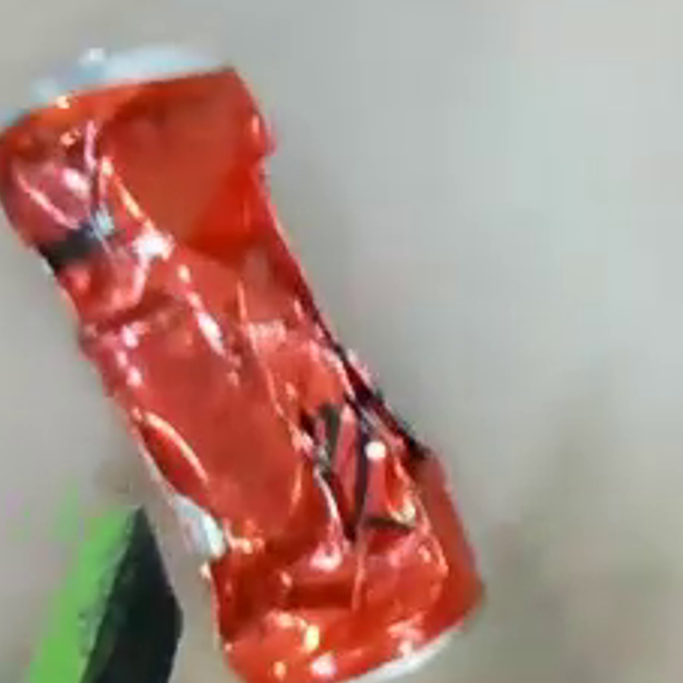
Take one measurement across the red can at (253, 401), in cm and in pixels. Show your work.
True size ≈ 12.4 cm
Edge pixels: (85, 60), (387, 672)
Apparent size = √((387 − 85)² + (672 − 60)²) = 682 px
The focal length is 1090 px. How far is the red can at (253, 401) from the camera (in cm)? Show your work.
Distance = focal length × true size / apparent size = 1090 × 12.4 / 682 = 19.8 cm
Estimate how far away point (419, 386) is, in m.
0.237
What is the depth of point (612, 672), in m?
0.237
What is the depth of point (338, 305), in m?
0.237
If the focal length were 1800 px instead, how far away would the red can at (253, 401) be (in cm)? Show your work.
Distance = focal length × true size / apparent size = 1800 × 12.4 / 682 = 32.7 cm
